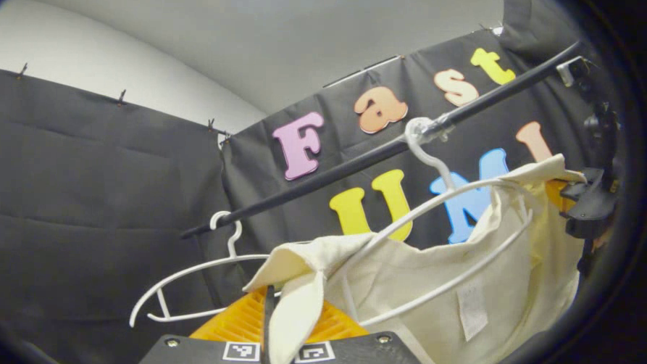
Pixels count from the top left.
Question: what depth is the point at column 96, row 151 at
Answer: Approx. 58.9 centimeters.

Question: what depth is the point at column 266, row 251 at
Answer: Approx. 94.1 centimeters.

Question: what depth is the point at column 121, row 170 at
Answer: Approx. 67.7 centimeters.

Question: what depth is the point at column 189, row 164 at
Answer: Approx. 104.6 centimeters.

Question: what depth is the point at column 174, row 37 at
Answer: Approx. 168.6 centimeters.

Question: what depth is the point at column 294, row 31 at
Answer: Approx. 199.6 centimeters.

